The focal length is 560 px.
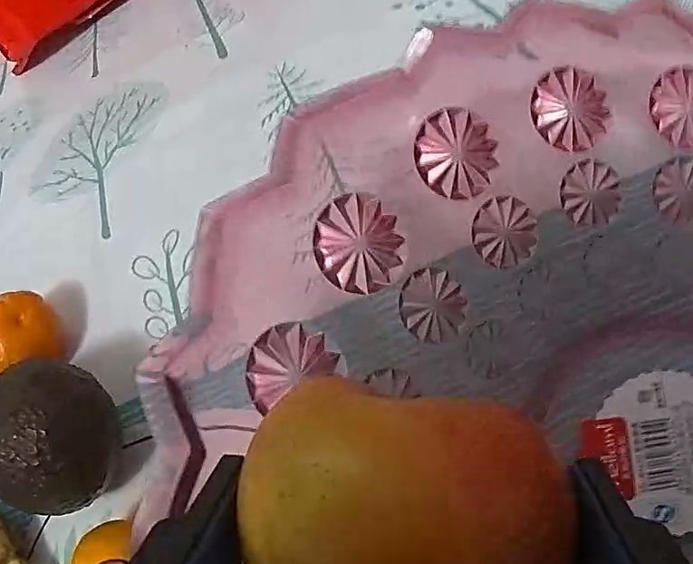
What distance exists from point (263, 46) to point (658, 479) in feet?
0.931

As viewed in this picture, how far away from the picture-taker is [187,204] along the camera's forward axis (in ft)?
0.816

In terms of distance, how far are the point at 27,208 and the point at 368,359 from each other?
0.241 metres

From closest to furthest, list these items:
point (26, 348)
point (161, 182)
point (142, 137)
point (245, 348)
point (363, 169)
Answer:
point (245, 348) < point (363, 169) < point (26, 348) < point (161, 182) < point (142, 137)

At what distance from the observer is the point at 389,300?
165 millimetres

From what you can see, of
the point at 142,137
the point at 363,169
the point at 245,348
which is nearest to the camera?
the point at 245,348

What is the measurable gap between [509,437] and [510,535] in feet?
0.061

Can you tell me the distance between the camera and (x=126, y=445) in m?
0.199

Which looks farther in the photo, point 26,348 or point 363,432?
point 26,348

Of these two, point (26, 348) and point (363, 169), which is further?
point (26, 348)

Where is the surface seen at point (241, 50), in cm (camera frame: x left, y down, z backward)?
(6.2, -13.3, -29.8)

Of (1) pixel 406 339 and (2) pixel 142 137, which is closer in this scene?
(1) pixel 406 339

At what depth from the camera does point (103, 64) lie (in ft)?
1.112

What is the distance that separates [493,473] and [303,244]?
87mm

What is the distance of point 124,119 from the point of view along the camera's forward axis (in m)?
0.297

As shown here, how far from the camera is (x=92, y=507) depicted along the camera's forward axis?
19.0 cm

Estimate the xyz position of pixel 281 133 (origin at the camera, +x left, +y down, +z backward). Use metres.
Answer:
(0.019, -0.042, -0.154)

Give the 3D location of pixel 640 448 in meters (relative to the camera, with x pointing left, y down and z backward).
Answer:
(-0.090, 0.050, -0.148)

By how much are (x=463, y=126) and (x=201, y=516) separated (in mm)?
134

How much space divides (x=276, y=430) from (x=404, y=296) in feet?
0.264

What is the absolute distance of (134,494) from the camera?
0.618ft

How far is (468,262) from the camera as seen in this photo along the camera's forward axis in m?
0.174

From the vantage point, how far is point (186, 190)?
0.253 meters
